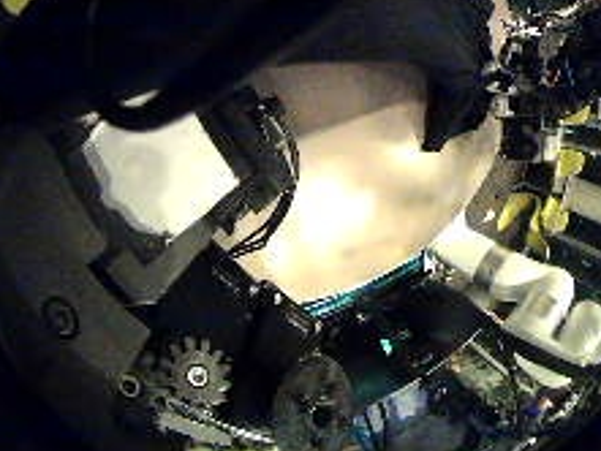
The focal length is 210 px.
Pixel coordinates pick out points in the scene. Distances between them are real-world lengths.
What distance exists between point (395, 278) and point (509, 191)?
8.674ft

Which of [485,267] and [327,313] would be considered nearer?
[485,267]

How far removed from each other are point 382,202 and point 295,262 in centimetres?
13.1

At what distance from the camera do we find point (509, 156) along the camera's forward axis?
0.194m

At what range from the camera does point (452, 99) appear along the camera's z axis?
7.06 inches

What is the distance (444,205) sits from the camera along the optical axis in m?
0.290

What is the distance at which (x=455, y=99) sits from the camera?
0.178 m

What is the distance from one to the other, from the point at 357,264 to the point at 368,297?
0.196 m

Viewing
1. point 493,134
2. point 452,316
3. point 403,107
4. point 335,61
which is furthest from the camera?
point 452,316

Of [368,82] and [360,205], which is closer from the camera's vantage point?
[368,82]

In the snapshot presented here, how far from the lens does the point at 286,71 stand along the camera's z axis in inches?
5.92

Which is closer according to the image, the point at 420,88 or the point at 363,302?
the point at 420,88

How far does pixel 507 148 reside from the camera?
192 mm

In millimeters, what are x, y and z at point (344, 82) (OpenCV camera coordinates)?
(42, -138, 166)

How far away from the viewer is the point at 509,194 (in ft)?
5.726

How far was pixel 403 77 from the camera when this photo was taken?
17.4 cm

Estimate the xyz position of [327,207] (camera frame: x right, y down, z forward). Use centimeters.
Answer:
(3.0, -1.9, 23.3)

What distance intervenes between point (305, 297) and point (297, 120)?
0.233m

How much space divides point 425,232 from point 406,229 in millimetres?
49

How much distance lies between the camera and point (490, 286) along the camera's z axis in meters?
0.291

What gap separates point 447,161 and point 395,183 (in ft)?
0.340

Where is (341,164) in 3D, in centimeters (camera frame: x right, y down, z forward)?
(4.3, -6.4, 21.0)

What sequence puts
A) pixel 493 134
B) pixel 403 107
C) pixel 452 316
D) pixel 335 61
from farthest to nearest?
pixel 452 316 > pixel 493 134 > pixel 403 107 > pixel 335 61
